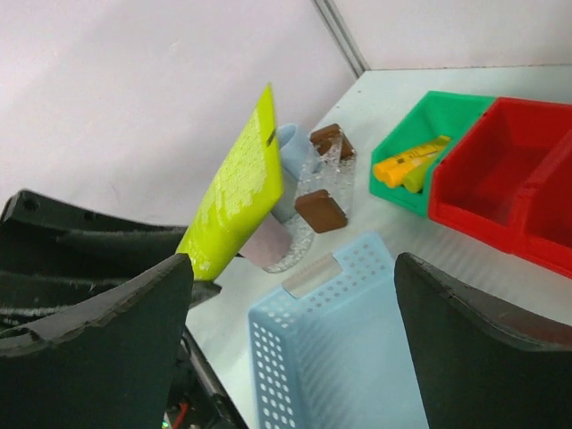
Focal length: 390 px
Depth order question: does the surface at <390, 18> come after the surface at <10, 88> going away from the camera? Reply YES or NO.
YES
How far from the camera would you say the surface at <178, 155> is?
81.9 centimetres
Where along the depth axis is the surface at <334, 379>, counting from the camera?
47.0 centimetres
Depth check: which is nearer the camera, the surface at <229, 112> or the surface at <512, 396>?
the surface at <512, 396>
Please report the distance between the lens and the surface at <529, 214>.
38.8 centimetres
